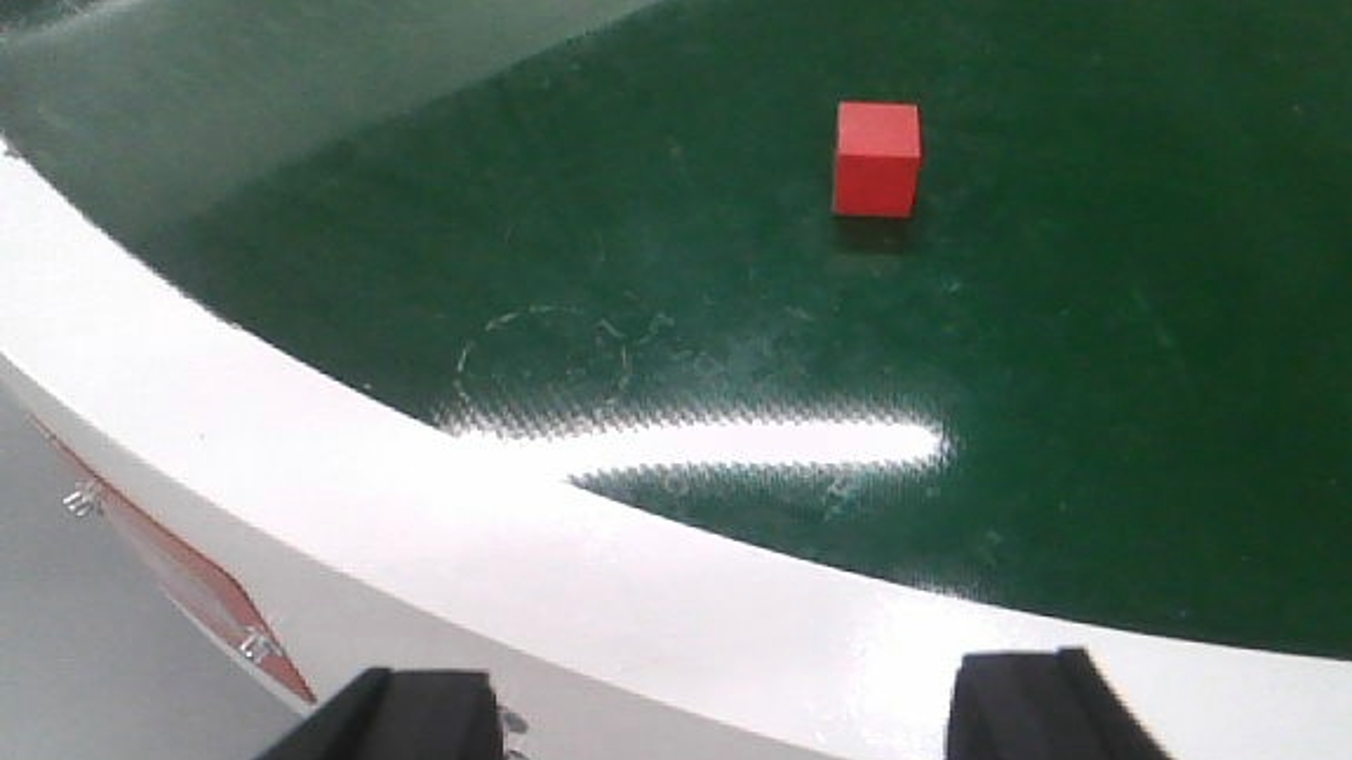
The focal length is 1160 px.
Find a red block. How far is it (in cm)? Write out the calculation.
Position in the image: (880, 156)
Endpoints: (875, 214), (880, 104)
Apparent size = sqrt((880 - 875)^2 + (214 - 104)^2) = 110 px
Real size ≈ 4.8 cm
Depth = focal length * real size / apparent size = 1160 * 4.8 / 110 = 50.6 cm
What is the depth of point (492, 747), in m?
0.110
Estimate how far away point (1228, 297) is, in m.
0.488
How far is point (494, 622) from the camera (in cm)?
34.8
